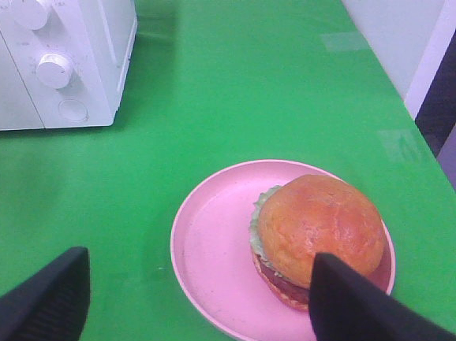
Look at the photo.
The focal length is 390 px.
Question: In which direction and by how much should the end effector translate sideways to align with the burger located at x=318, y=237 (centimeters)? Answer in a sentence.
Answer: Laterally, the burger located at x=318, y=237 lies away from the gripper tips by 9 cm right.

Question: How far away along the pointing direction is the burger located at x=318, y=237 from the gripper fingertips (centimeters)? Answer in a sentence.
Answer: The remaining forward travel before the fingers are even with the burger located at x=318, y=237 is 17 cm.

Question: If the end effector travels 30 cm straight along where it's pointed, does it stop short of the pink plate located at x=211, y=252? (Y/N)
Answer: N.

Question: quick check: the pink plate located at x=211, y=252 left or right of the tool tip
Answer in a sentence.
Answer: In the photo, the pink plate located at x=211, y=252 is found to the right of the gripper.

